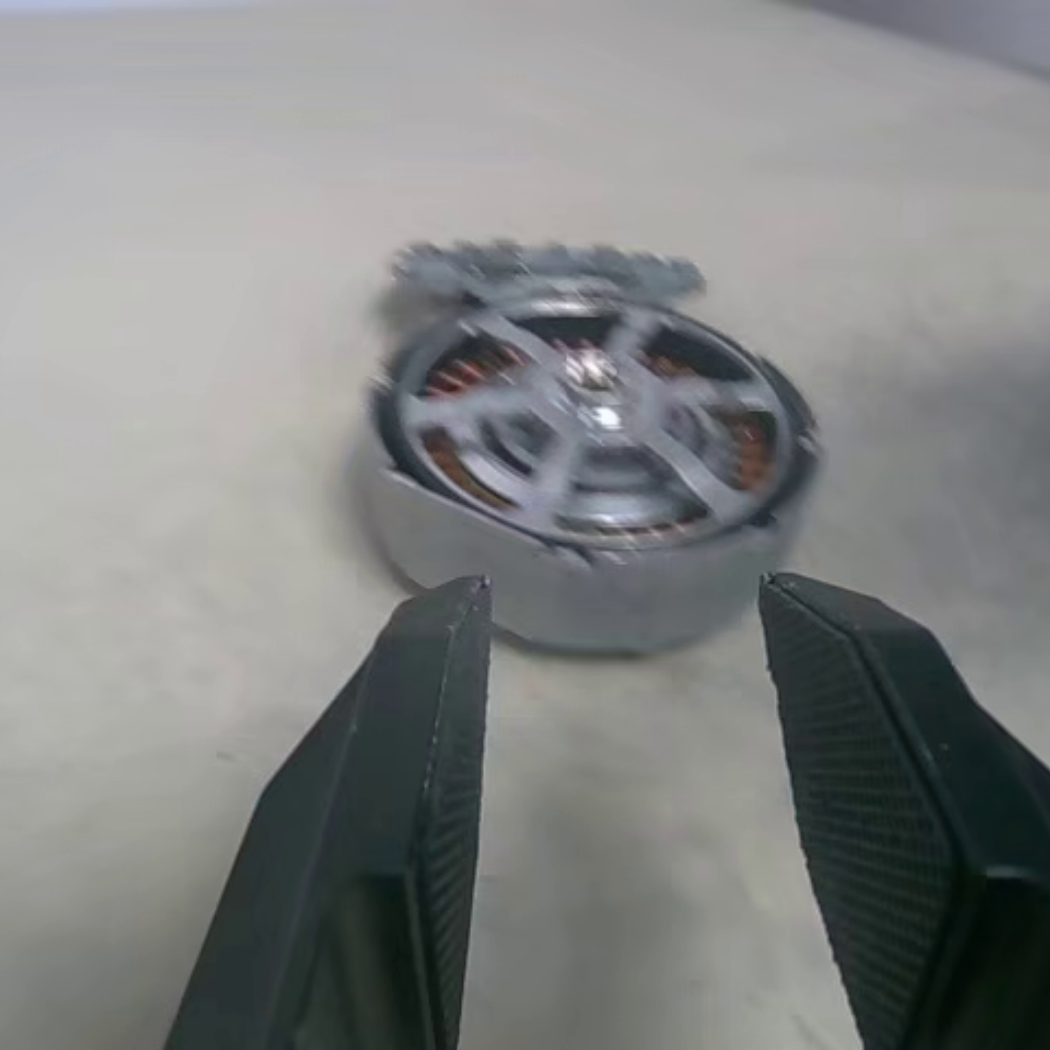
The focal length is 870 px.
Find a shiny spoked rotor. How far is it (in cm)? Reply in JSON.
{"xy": [598, 421], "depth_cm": 17.4}
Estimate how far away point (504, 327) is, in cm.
19.7
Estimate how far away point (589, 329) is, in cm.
20.3
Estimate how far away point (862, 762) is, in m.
0.07
